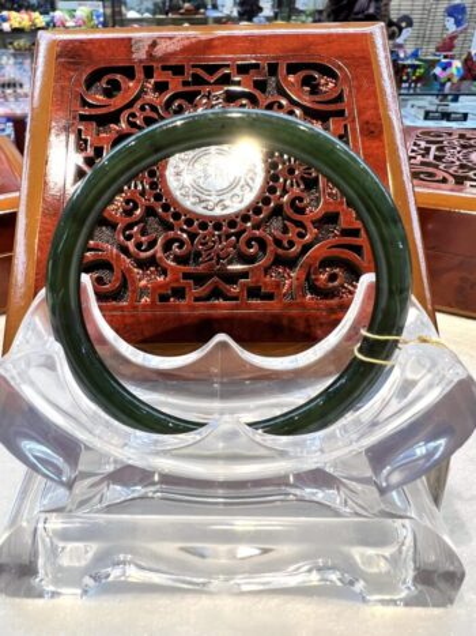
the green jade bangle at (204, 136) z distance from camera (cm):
18.8
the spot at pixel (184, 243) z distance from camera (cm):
25.4
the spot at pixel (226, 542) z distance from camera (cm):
19.7
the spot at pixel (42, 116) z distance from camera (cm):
25.7
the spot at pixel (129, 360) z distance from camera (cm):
22.9
